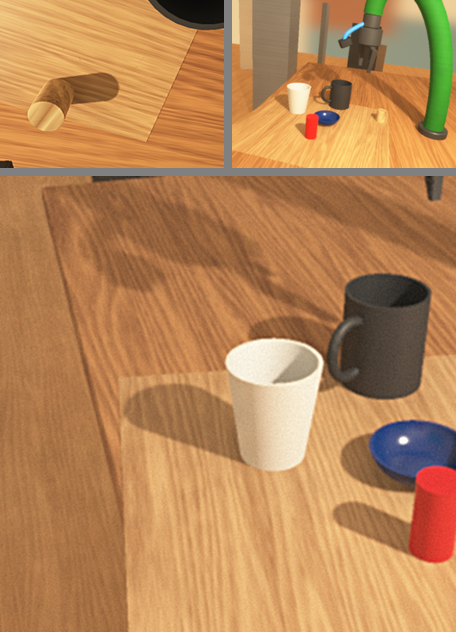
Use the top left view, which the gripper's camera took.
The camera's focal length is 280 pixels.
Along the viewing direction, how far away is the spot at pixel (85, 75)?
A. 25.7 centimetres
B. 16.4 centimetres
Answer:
A
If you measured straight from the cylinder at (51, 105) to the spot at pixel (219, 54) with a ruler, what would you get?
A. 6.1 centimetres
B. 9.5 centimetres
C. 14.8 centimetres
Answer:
C
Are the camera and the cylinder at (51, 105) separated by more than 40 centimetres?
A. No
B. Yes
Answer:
A
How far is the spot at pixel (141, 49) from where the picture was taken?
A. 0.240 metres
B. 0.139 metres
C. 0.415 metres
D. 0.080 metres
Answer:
A
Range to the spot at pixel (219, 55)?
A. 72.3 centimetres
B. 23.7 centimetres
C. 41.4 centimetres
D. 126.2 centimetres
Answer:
B
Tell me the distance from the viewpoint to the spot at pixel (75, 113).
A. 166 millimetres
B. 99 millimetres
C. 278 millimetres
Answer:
C
